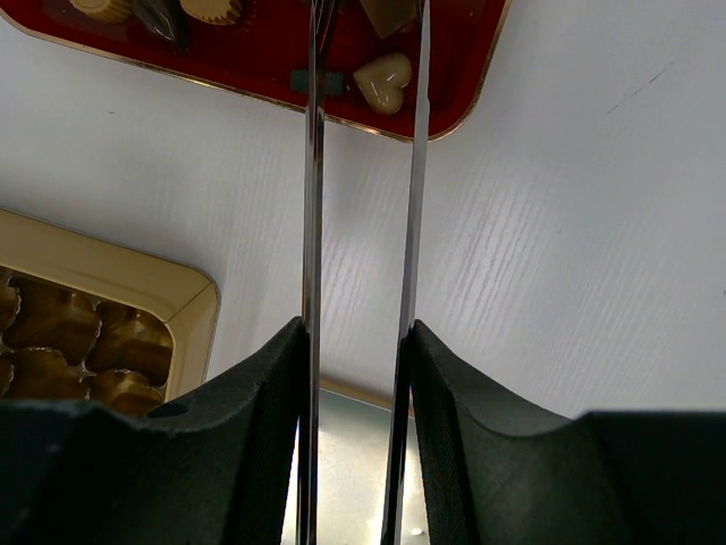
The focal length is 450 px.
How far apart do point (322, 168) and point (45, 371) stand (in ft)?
0.627

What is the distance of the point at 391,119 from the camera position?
21.8 cm

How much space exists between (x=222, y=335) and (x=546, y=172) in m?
0.210

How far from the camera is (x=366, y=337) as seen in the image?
0.271 metres

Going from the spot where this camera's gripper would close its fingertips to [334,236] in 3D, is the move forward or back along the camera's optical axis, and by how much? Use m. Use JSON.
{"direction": "forward", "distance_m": 0.101}

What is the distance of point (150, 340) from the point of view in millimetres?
269

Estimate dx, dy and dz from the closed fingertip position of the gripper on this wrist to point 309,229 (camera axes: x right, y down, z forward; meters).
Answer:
(-0.028, -0.041, 0.098)

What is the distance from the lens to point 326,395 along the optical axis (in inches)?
11.20

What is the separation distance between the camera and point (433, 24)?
0.693 feet

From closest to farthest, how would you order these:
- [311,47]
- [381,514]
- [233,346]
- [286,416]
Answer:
1. [286,416]
2. [311,47]
3. [233,346]
4. [381,514]

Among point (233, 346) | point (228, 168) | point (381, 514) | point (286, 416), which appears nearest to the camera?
point (286, 416)

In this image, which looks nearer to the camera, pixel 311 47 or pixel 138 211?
pixel 311 47

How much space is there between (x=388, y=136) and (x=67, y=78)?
172 millimetres

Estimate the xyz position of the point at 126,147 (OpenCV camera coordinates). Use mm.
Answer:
(-130, -68, 241)

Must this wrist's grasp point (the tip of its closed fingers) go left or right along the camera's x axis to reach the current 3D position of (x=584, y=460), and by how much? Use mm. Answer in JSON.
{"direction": "right", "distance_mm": 21}

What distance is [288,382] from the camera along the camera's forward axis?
10.2cm

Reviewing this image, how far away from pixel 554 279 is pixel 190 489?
238 millimetres

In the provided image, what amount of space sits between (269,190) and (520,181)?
0.443ft

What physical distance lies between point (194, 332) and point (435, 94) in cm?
17.4

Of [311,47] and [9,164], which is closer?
[311,47]

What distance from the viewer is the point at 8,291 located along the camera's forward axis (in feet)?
0.742

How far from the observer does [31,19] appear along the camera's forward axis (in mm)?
210

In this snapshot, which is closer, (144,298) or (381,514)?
(144,298)

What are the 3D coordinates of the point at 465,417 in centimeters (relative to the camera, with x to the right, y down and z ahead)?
(1.6, 2.3, 7.0)

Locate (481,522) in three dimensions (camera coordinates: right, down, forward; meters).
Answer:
(0.017, 0.036, 0.063)

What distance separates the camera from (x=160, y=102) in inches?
9.13

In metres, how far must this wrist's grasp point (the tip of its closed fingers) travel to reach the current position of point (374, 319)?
0.118
